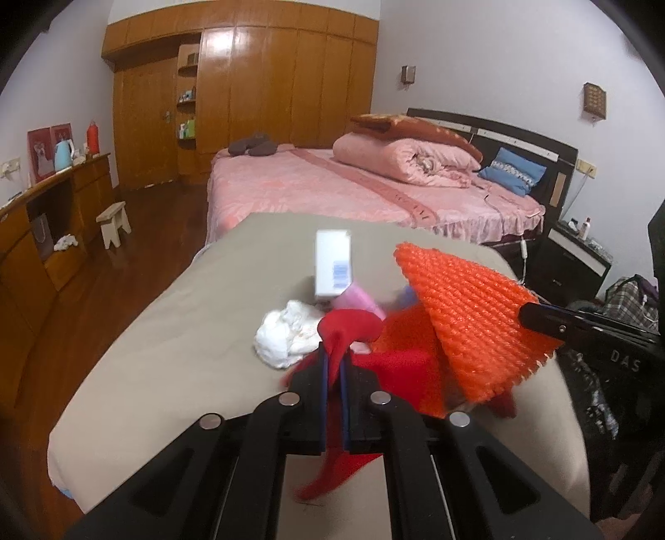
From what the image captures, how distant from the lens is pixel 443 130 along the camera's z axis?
105.4 cm

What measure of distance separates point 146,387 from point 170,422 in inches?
1.87

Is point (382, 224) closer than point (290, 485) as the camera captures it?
No

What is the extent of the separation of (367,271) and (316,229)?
156mm

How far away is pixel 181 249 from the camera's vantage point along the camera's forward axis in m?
1.446

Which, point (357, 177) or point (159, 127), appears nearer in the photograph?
point (357, 177)

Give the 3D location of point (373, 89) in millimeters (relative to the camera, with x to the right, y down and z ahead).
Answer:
(562, -2688, 2747)

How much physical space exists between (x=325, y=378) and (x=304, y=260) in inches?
11.94

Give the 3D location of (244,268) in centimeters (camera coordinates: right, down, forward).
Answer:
(-12.7, -2.2, 35.4)

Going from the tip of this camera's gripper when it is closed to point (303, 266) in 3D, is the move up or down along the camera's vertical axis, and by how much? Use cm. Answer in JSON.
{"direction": "up", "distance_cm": 6.0}

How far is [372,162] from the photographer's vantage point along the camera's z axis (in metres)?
1.171

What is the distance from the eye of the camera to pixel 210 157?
2523 millimetres

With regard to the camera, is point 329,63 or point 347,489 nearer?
point 347,489

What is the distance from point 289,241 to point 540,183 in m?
1.858

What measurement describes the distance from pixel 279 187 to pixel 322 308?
75.2cm

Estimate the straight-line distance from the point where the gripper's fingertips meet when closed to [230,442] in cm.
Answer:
7.7

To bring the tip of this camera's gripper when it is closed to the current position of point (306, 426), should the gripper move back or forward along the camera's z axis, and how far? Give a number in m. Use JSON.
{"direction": "back", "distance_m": 0.061}

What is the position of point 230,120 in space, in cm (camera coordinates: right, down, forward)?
(-119.0, -190.2, 235.9)

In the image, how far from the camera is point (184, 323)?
10.08 inches

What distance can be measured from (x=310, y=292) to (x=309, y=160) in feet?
4.327

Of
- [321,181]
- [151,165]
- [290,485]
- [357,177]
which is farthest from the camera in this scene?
[151,165]

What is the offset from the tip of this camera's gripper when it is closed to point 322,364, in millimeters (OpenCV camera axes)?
(-4, -2, -33)

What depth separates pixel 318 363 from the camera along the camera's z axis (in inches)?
3.89

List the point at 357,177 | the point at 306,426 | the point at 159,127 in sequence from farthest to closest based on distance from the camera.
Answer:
1. the point at 159,127
2. the point at 357,177
3. the point at 306,426

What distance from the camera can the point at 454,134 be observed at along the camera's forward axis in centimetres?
107.9

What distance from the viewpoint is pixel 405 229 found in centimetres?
50.3

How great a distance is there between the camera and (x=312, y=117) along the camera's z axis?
9.003ft
